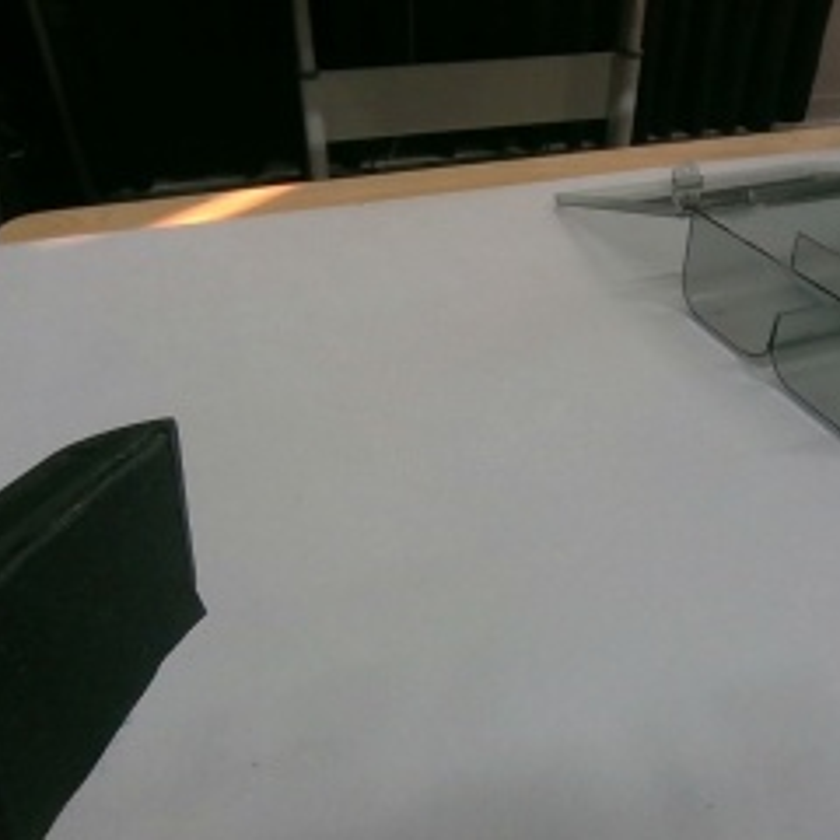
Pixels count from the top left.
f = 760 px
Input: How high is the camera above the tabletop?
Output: 16.7 cm.
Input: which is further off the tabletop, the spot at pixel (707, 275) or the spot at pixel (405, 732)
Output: The spot at pixel (707, 275).
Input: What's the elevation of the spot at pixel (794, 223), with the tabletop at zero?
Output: 3.2 cm.
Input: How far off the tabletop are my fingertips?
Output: 9.2 cm.
